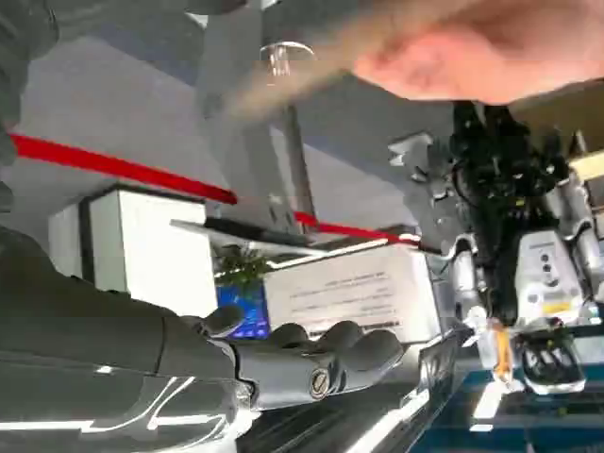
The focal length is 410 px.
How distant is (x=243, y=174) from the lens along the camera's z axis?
1.292 metres

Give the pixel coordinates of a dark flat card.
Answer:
(437,362)

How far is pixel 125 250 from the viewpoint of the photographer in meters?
3.139

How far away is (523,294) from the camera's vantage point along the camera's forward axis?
1607mm

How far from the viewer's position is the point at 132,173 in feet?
3.412

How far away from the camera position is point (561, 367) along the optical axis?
1627 millimetres

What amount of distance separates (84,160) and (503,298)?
62.19 inches

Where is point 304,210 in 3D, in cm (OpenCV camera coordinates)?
(0.8, -6.8, 178.9)

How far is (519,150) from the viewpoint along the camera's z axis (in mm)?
1807

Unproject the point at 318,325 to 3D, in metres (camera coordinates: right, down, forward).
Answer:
(0.330, 2.030, 8.416)

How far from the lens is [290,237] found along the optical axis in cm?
127.4

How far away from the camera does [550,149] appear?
1.854m

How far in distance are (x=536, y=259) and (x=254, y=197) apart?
115.1 cm

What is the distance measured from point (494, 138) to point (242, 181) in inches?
47.14

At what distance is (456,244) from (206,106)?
1133 millimetres
